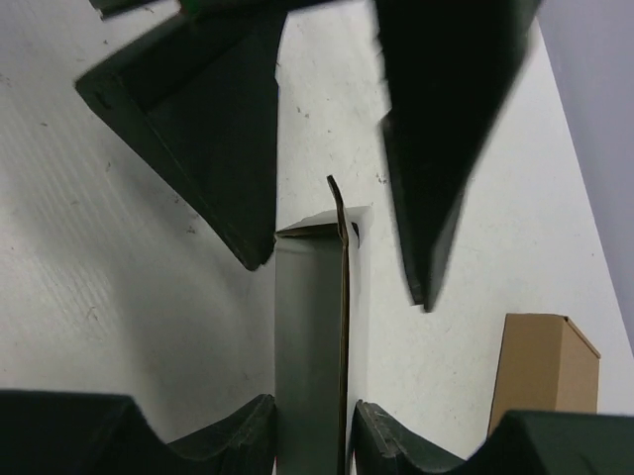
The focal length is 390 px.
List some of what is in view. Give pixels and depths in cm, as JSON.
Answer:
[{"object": "paper box", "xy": [309, 336], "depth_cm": 12.6}, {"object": "brown box", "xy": [543, 371], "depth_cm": 31.9}]

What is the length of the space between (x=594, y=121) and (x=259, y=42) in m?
0.63

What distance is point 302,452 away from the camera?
0.12 meters

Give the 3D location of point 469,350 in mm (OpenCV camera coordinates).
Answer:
(134, 100, 337)

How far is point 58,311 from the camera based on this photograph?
6.26 inches

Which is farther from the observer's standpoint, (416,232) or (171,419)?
(171,419)

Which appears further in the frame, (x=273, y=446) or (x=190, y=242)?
(x=190, y=242)

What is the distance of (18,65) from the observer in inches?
6.32

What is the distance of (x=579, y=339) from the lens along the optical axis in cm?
35.1

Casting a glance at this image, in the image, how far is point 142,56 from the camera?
0.329ft

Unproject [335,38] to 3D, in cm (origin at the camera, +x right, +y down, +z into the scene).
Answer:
(1.5, -14.3, 28.0)

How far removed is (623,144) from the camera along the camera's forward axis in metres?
0.56

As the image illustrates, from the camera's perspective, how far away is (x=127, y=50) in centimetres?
10.3

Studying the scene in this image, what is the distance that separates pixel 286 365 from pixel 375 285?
0.15 metres

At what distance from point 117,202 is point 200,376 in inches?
3.64

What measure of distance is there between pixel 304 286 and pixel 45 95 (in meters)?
0.14

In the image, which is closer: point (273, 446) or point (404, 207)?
point (404, 207)

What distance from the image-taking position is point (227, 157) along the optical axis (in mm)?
125
